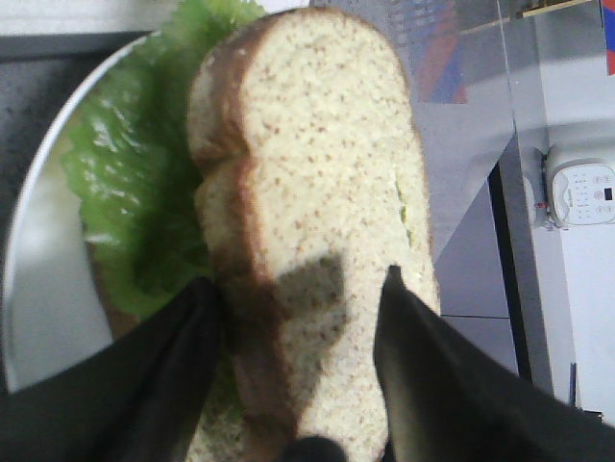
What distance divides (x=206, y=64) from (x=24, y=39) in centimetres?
5.1

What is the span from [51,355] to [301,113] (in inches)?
3.58

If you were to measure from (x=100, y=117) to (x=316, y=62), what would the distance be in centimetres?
6.0

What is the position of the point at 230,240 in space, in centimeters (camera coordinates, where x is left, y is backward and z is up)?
(1.9, -11.3, -0.7)

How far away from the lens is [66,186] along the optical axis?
0.126 metres

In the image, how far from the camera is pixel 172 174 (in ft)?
0.449

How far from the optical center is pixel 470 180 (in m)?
0.549

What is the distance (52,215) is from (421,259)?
0.127 m

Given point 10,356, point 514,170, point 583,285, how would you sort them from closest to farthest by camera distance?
point 10,356
point 514,170
point 583,285

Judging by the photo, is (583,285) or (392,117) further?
(583,285)

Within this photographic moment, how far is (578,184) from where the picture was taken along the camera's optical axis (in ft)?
3.608

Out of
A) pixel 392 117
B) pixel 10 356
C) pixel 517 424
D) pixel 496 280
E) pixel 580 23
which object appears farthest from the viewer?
pixel 580 23

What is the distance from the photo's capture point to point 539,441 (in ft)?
0.203

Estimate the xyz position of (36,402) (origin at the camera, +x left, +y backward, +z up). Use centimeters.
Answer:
(3.8, -6.6, -2.7)

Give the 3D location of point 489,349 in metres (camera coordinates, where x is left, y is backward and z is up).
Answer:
(-0.403, -1.054, -0.311)

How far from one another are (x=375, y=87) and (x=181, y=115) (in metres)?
0.063

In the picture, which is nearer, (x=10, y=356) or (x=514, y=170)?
(x=10, y=356)

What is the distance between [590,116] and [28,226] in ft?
4.902

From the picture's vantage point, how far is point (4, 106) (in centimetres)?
12.4

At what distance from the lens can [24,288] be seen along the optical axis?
0.114 m

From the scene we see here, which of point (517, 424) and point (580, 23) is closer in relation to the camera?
point (517, 424)

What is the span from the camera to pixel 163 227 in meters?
0.135

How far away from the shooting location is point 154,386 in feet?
0.257
